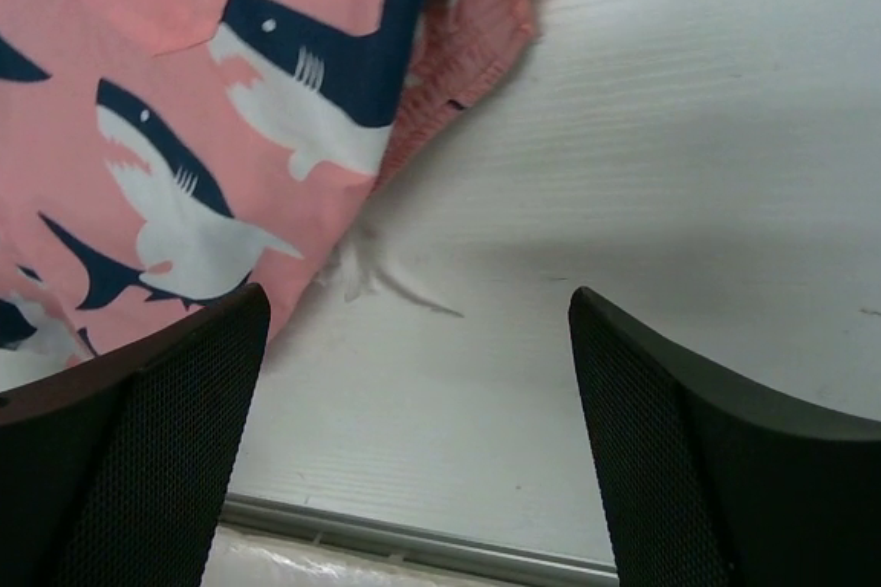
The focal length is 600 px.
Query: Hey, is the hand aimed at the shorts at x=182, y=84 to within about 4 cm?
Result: No.
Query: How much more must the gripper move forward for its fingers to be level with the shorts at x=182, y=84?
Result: 8.8 cm more.
